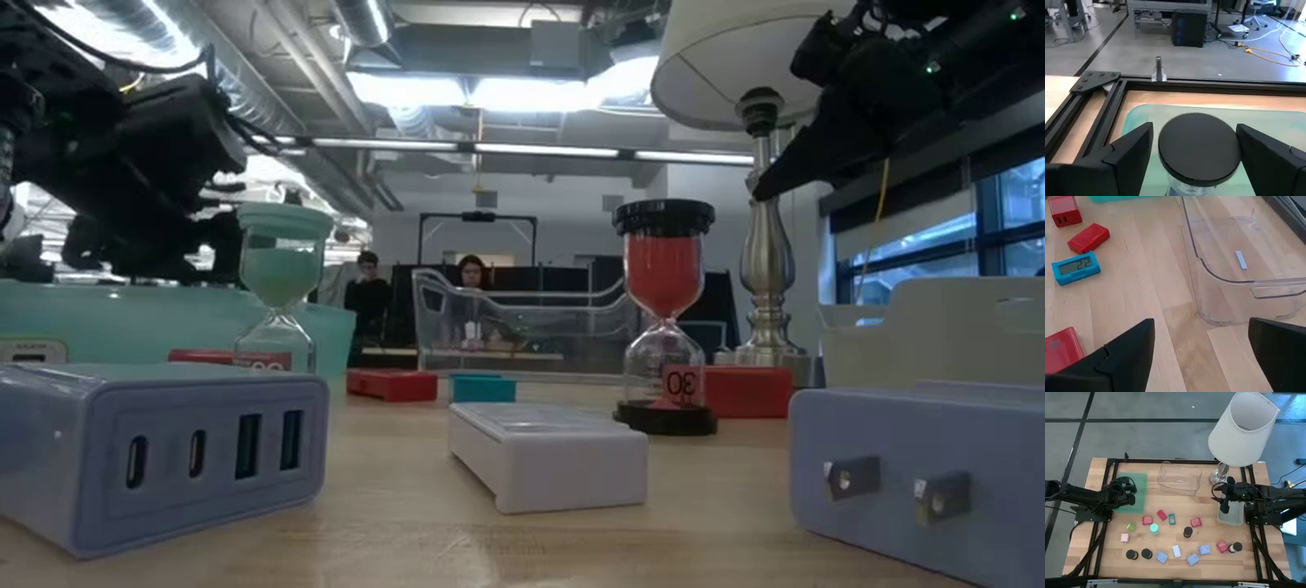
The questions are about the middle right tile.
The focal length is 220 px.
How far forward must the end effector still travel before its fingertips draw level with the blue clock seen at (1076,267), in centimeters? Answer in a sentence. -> In the pointing direction, the distance still to close between the jaws and the blue clock seen at (1076,267) is 22.8 centimeters.
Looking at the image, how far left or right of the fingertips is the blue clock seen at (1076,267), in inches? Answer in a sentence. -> Taken left-right from the claw, the blue clock seen at (1076,267) is located 6.7 inches to the left.
